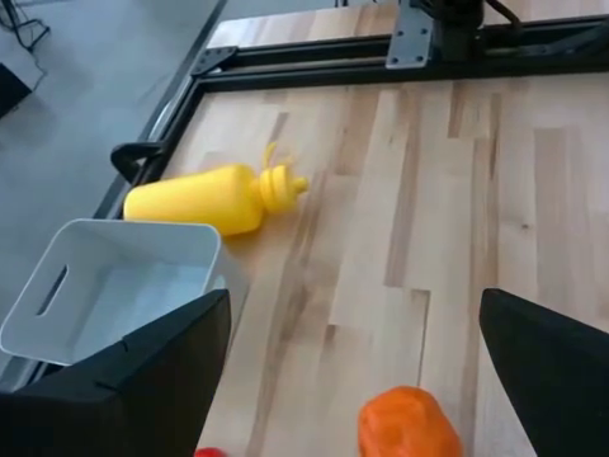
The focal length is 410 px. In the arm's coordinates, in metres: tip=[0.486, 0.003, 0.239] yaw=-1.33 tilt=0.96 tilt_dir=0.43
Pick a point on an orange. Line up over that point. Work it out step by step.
Orange: at (410, 425)
Going straight down, the gripper lands at: (411, 421)
Gap right in the picture ≈ -0.001 m
Gap up in the picture ≈ -0.003 m
Picture right, in the arm's axes = (cos(yaw), sin(yaw)) = (cos(-1.33), sin(-1.33)) = (0.238, -0.971)
Picture up, in the arm's axes = (-sin(yaw), cos(yaw)) = (0.971, 0.238)
Move = gap right × picture right + gap up × picture up = -0.001 × (0.238, -0.971) + (-0.003) × (0.971, 0.238) = (-0.003, 0.000) m
New position = tip + move = (0.486, 0.003) + (-0.003, 0.000) = (0.483, 0.003) m
Length of the move = √((-0.003)² + 0.000²) = 0.003 m
Lined up already (within 0.02 m)? 0.003 < 0.02, so yes
